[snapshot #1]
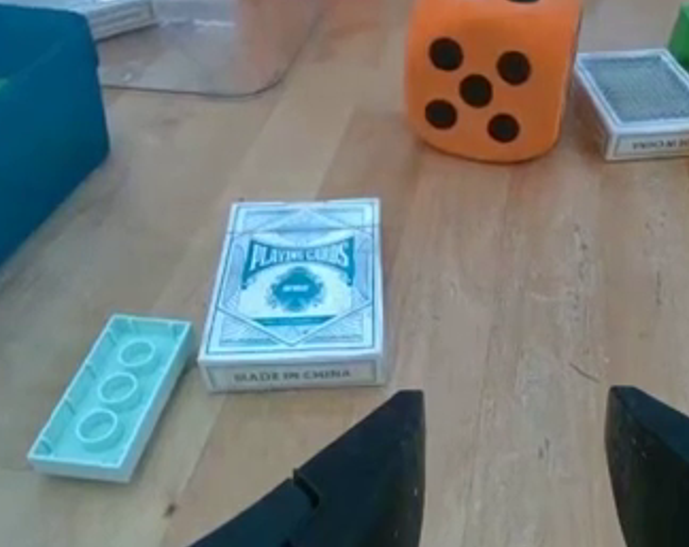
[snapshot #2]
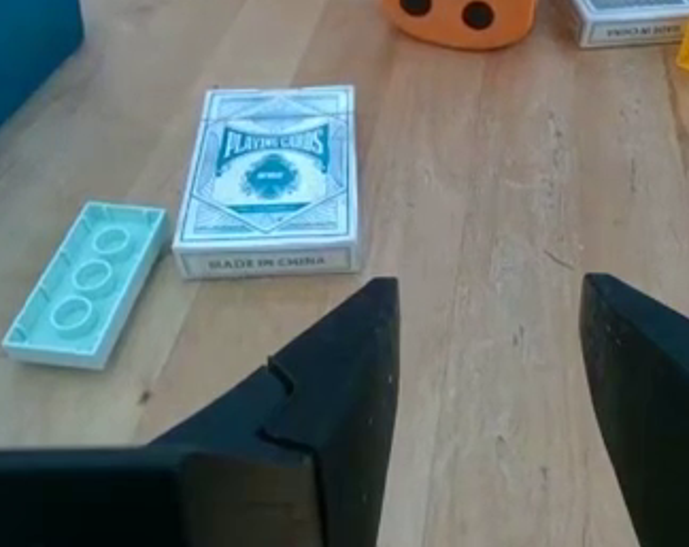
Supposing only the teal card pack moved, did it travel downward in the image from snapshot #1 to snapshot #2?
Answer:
no
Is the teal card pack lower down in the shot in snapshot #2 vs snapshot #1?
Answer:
no
